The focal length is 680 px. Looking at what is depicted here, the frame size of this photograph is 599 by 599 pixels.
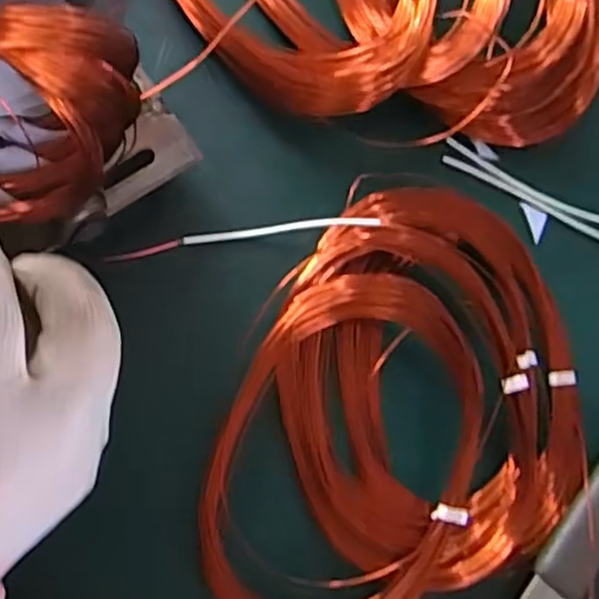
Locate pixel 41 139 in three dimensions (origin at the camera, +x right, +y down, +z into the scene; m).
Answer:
(-0.091, -0.056, 0.231)

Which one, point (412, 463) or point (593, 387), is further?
point (593, 387)

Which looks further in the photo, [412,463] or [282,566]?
[412,463]

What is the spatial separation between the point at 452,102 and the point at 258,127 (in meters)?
0.095

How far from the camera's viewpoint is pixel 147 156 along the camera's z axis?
300mm

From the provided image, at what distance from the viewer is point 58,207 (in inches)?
9.13

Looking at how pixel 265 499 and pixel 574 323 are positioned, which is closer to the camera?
pixel 265 499

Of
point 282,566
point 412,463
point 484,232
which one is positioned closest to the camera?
point 282,566

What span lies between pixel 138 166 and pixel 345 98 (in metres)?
0.107

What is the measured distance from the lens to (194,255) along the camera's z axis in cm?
33.2

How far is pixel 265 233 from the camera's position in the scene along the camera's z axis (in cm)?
33.5

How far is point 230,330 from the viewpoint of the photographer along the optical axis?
336 millimetres

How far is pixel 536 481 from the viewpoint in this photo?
0.332m

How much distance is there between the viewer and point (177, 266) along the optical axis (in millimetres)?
335

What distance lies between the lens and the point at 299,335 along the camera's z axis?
320 mm

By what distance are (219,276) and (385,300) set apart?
0.078 m

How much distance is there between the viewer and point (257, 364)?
0.313 m

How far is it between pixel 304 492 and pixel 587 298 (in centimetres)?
17.6

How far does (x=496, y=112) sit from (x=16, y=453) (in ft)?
0.958

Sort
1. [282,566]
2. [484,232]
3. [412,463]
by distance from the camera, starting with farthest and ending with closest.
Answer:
[484,232], [412,463], [282,566]

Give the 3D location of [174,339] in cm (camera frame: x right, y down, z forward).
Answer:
(-6.5, 2.1, 34.2)

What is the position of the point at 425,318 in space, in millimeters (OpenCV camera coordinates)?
(54, 10, 331)

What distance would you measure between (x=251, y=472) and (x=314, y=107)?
17.5 centimetres
